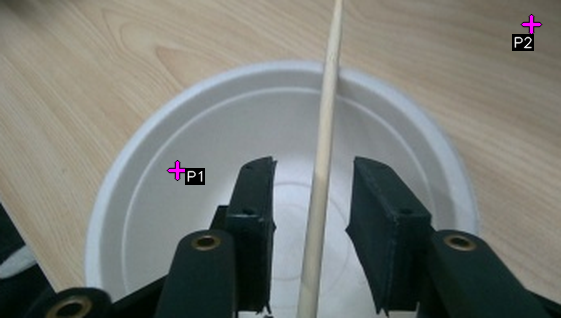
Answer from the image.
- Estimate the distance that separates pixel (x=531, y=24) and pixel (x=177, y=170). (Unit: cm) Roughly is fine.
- 20 centimeters.
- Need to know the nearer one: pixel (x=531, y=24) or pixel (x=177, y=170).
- Pixel (x=177, y=170).
